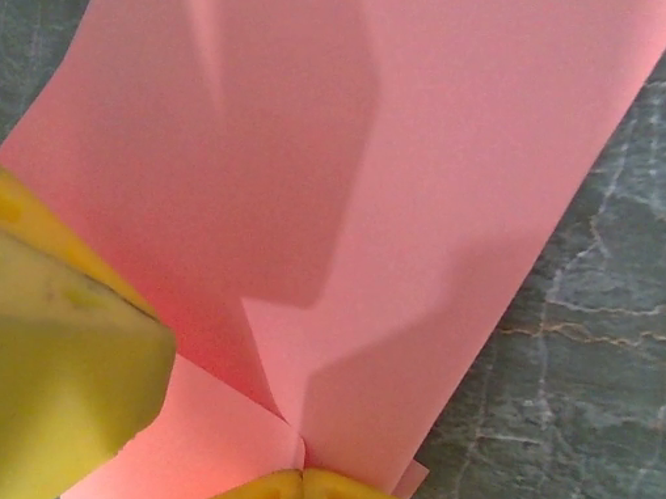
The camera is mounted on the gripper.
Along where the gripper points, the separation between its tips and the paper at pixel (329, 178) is 1.9 centimeters.
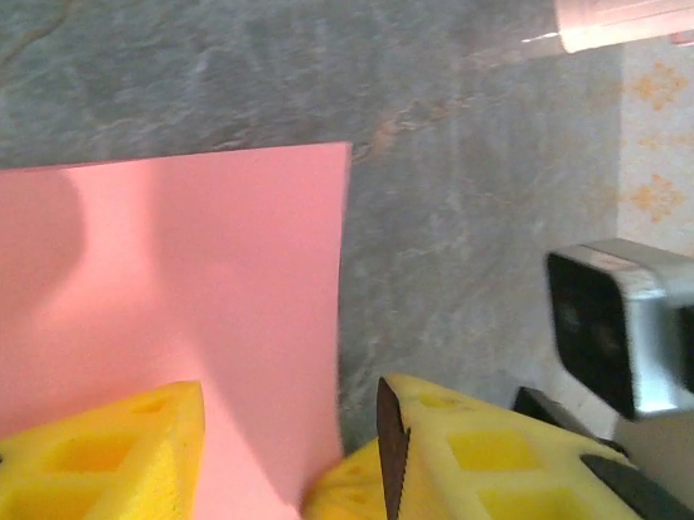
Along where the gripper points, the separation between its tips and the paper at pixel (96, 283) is 1.1 centimeters.
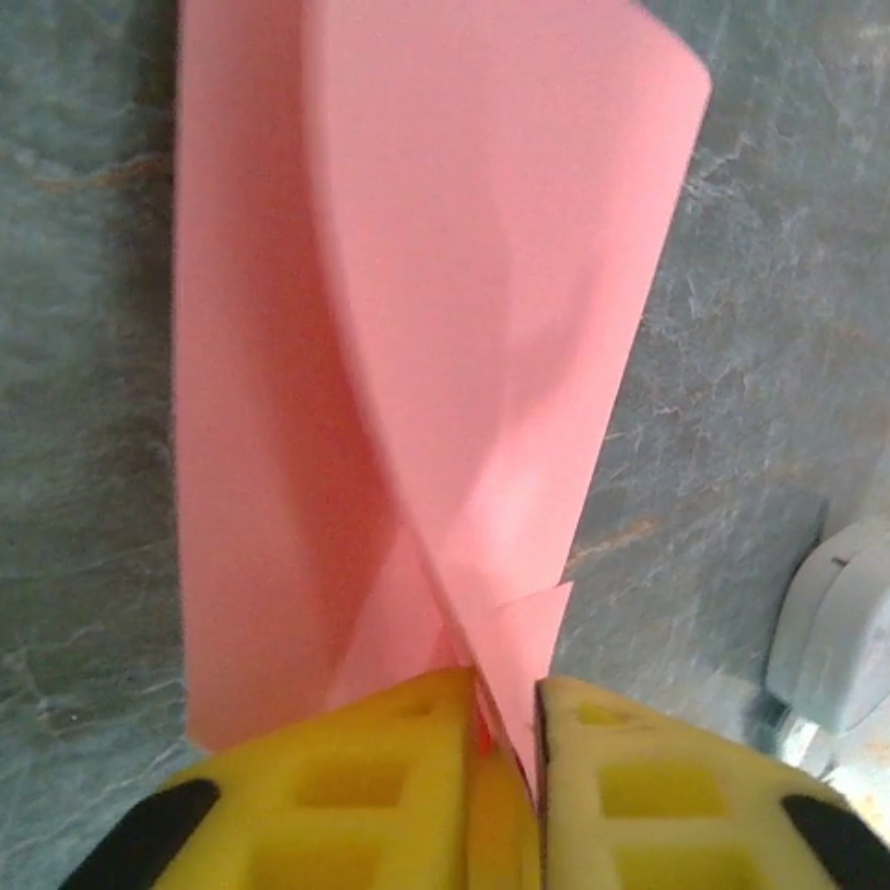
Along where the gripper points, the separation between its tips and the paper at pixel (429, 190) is 3.8 centimeters.
